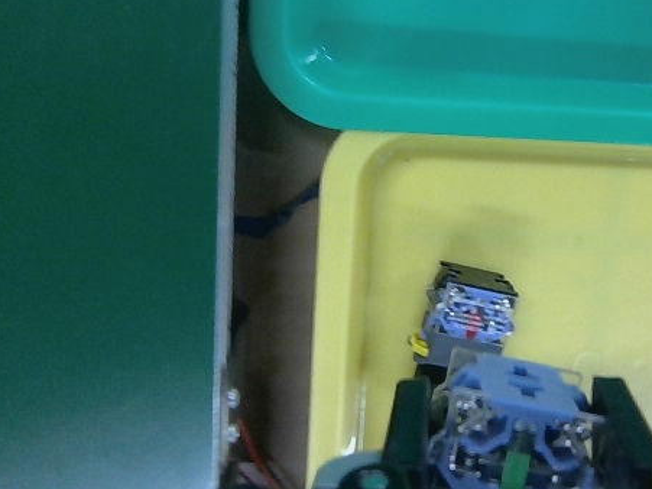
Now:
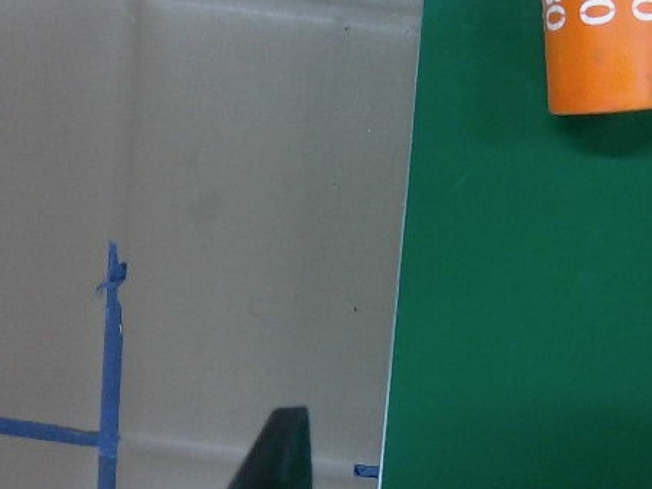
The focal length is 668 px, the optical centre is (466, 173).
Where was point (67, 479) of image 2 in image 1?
out of view
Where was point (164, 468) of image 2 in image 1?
out of view
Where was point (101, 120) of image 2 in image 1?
out of view
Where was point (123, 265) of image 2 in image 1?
out of view
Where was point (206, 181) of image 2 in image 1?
out of view
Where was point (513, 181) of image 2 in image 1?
out of view
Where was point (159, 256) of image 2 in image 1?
out of view
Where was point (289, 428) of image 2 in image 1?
on the gripper
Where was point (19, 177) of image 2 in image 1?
out of view
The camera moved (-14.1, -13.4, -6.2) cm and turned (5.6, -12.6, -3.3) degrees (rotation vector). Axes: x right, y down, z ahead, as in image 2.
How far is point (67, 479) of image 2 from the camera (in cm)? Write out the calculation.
Same point in image 1: out of view, so can't triangulate
Estimated depth ≈ 37.3 cm
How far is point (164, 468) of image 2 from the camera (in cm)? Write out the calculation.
Same point in image 1: out of view, so can't triangulate
Estimated depth ≈ 37.1 cm
